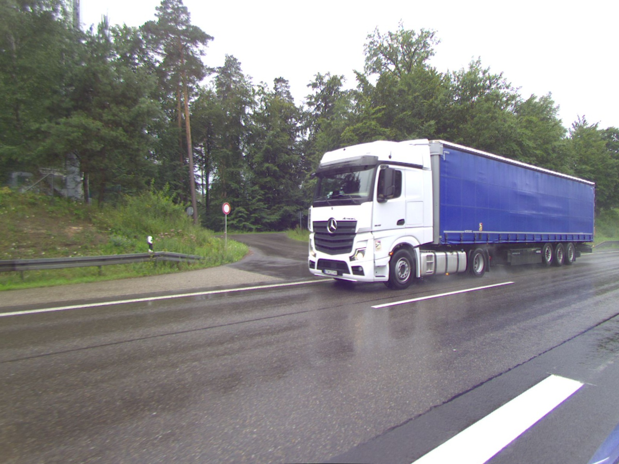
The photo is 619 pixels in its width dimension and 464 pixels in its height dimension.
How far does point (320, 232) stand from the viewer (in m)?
10.8

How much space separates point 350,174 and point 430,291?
4.30m

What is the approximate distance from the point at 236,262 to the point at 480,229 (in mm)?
9886

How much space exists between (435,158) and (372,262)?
3.72 m

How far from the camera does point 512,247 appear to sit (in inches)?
533

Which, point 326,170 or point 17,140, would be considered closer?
point 326,170

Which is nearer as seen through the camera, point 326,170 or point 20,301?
point 20,301

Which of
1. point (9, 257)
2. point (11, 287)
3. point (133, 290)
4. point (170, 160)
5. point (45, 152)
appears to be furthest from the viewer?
point (170, 160)

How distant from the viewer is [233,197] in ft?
183

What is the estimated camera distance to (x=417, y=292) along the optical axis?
361 inches

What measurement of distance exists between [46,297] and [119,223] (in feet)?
26.2

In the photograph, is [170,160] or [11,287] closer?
[11,287]

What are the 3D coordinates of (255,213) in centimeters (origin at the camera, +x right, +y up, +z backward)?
(-756, 256, -5508)

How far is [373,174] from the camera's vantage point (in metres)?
11.6

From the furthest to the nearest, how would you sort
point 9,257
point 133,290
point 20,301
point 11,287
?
point 9,257
point 11,287
point 133,290
point 20,301

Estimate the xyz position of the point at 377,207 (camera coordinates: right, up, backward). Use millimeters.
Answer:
(1655, 579, -9222)

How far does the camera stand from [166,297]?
8.57 metres

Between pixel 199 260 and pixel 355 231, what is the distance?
334 inches

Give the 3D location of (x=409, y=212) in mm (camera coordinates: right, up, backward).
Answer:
(2595, 501, -9862)

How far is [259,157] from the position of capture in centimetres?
5689

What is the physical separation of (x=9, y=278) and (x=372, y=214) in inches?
406

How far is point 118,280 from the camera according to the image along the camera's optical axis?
1238 centimetres

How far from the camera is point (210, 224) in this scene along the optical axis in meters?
57.4
